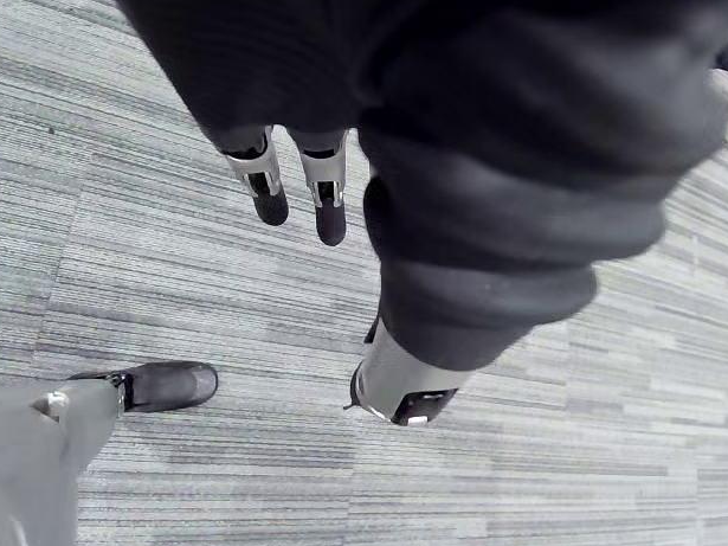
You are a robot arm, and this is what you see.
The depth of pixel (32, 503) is 16.9 cm.
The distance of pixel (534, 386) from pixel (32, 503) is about 84.6 cm.
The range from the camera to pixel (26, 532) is 15.7 cm.
